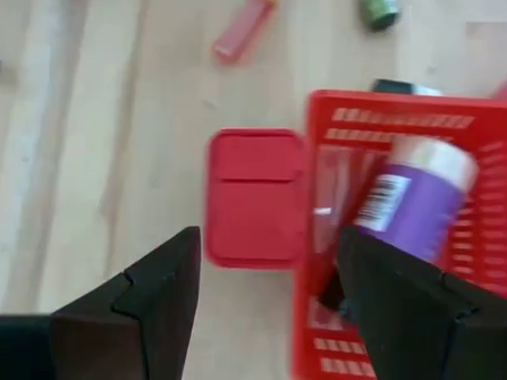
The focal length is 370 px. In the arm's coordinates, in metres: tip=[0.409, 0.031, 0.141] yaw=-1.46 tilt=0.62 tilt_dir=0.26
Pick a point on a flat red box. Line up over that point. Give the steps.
Flat red box: pixel (253, 209)
Spot straight below the gripper: (268, 251)
Error right in the image ≈ -0.006 m
Error up in the image ≈ 0.019 m
Image right, in the arm's axes = (cos(yaw), sin(yaw)) = (cos(-1.46), sin(-1.46)) = (0.111, -0.994)
Image up, in the arm's axes = (-sin(yaw), cos(yaw)) = (0.994, 0.111)
Move = error right · image right + error up · image up = -0.006 · (0.111, -0.994) + 0.019 · (0.994, 0.111) = (0.018, 0.008) m
Target = tip + move = (0.409, 0.031) + (0.018, 0.008) = (0.427, 0.039) m
Distance to move = √(0.018² + 0.008²) = 0.01970 m
Already lined up (within 0.02 m)? 0.01970 < 0.02, so yes
